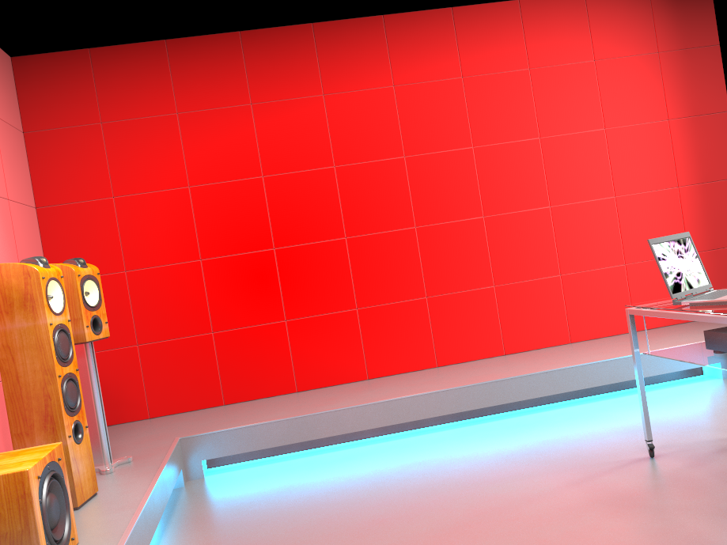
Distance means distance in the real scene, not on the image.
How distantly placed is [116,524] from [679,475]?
223cm

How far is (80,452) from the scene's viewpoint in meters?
2.91

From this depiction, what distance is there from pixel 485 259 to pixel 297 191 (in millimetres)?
1412

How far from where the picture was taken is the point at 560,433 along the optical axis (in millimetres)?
3759

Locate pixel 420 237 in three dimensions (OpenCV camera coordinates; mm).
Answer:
(400, -245, 4943)

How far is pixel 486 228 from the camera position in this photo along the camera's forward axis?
16.4 feet

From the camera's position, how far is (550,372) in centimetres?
423

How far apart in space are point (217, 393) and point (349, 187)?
5.48ft

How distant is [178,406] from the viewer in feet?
15.4

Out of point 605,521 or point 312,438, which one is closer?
point 605,521

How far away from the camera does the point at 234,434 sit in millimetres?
3962

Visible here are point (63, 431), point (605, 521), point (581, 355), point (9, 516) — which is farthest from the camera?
point (581, 355)

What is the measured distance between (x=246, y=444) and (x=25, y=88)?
2.74 metres

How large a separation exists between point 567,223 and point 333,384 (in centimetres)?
204

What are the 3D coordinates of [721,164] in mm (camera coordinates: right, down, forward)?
(2658, -806, 5270)

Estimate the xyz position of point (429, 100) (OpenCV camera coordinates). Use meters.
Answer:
(0.47, -1.21, 4.96)

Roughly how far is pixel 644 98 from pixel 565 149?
72 centimetres

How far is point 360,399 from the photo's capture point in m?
4.21

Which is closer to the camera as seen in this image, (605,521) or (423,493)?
(605,521)

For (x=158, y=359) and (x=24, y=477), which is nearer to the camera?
(x=24, y=477)

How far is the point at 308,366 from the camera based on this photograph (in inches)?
190

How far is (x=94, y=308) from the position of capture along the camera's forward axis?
136 inches

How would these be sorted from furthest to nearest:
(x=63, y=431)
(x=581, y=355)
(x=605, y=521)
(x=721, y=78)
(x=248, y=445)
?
(x=721, y=78) > (x=581, y=355) > (x=248, y=445) > (x=63, y=431) > (x=605, y=521)
